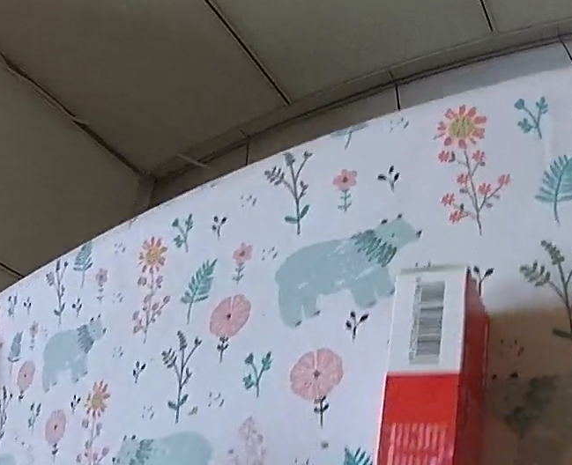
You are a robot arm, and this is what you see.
For my depth test, please say which of the surface at (211, 139) and the surface at (24, 388) is the farther object. Answer in a sentence.
Answer: Depth comparison of the surface at (211, 139) and the surface at (24, 388): the farther is the surface at (211, 139).
For my depth test, please say which of the surface at (172, 180) and the surface at (116, 9) is the farther object. Answer in a sentence.
Answer: Depth comparison of the surface at (172, 180) and the surface at (116, 9): the farther is the surface at (172, 180).
For my depth test, please say which of the surface at (223, 360) and the surface at (164, 127) is the farther object. Answer in a sentence.
Answer: Depth comparison of the surface at (223, 360) and the surface at (164, 127): the farther is the surface at (164, 127).
Measure the surface at (116, 9) to the surface at (164, 127), straight line. I need it in cm. Answer in a sentence.
Answer: The vector from the surface at (116, 9) to the surface at (164, 127) has a length of 29.9 cm.
the depth at the surface at (338, 173)? I need it in cm. Answer in a sentence.
Answer: The distance between the lens and the surface at (338, 173) is 25.0 cm.
